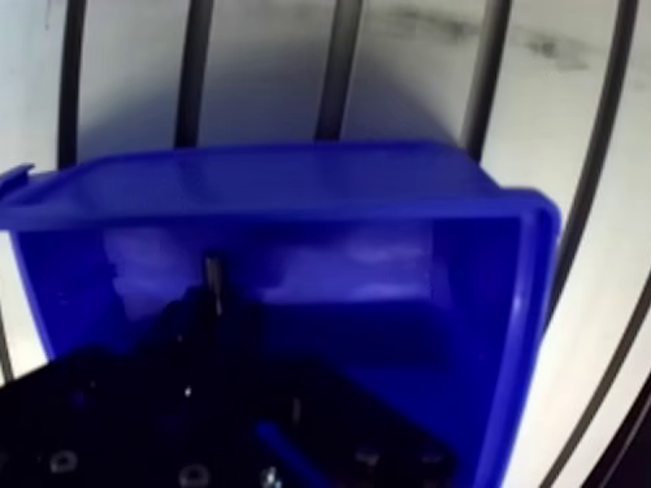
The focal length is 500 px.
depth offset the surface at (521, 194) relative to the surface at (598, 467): -141 cm
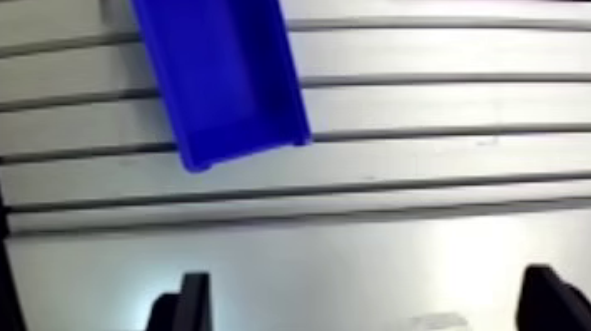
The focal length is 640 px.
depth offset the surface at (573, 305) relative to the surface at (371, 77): -42 cm
